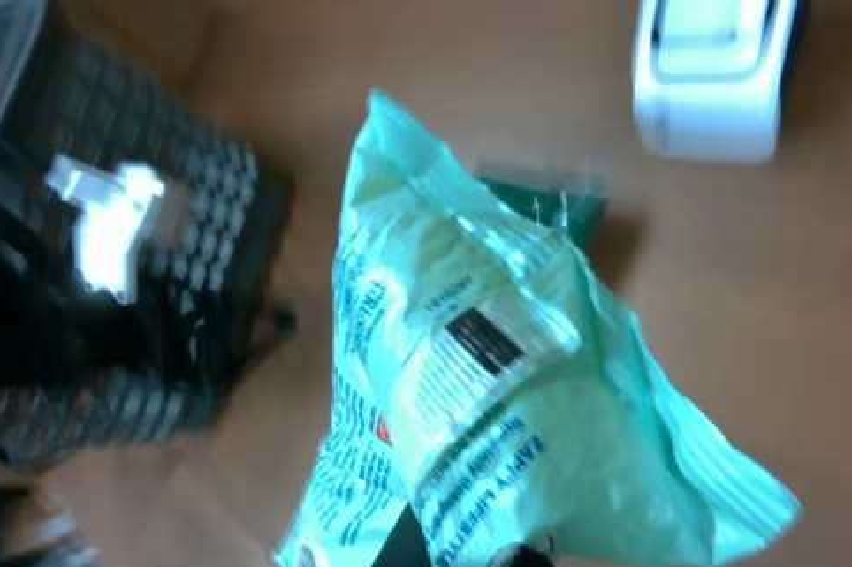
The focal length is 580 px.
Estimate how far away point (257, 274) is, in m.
0.661
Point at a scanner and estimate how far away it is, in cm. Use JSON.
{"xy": [711, 71], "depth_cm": 34.3}
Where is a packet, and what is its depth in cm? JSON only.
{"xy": [508, 407], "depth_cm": 7.2}
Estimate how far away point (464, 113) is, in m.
0.537
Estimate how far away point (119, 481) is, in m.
0.728
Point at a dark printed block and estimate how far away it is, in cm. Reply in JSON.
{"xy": [485, 340], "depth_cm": 7.5}
